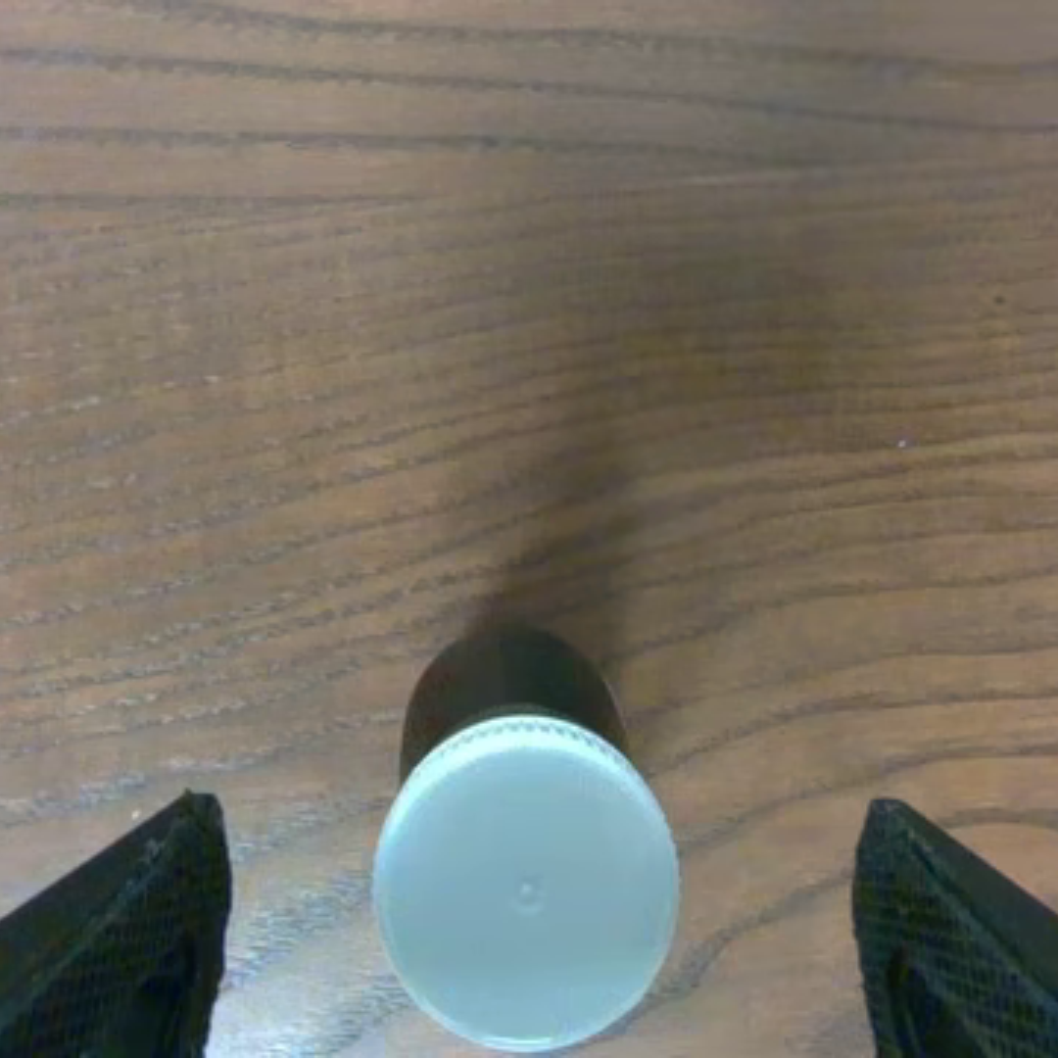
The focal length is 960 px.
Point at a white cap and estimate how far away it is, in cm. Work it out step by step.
Position in the image: (527, 862)
Endpoints: (374, 883), (677, 883)
Size in pixels = 677 - 374 = 303 px
Actual size: about 2.9 cm
Distance = focal length * actual size / size in pixels = 960 * 2.9 / 303 = 9.2 cm
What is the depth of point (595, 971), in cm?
9.0
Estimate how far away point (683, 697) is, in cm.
20.4
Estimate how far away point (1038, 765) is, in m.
0.20
